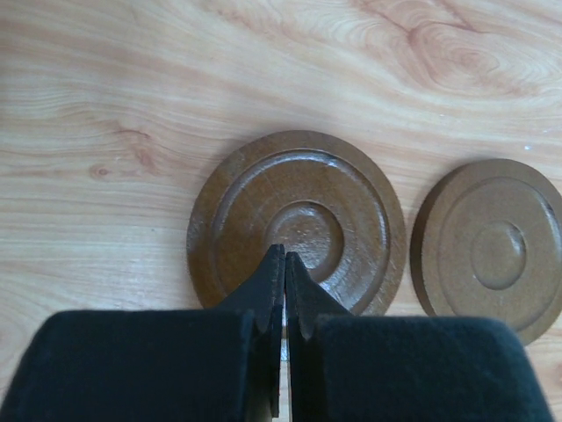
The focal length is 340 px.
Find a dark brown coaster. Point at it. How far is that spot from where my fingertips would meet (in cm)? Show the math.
Where the fingertips would meet: pixel (284, 257), depth ≈ 14.9 cm
Dark brown coaster: pixel (301, 189), depth ≈ 16.5 cm
Forward = object depth − fingertip depth = 16.5 − 14.9 = 1.6 cm
Right of the fingertips ≈ 0.8 cm
Down from the fingertips ≈ -3.0 cm
Straight-line distance = √(forward² + right² + down²) = √(1.6² + 0.8² + (-3.0)²) = 3.5 cm
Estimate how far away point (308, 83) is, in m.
0.176
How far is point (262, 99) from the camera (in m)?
0.170
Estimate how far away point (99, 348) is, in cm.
3.1
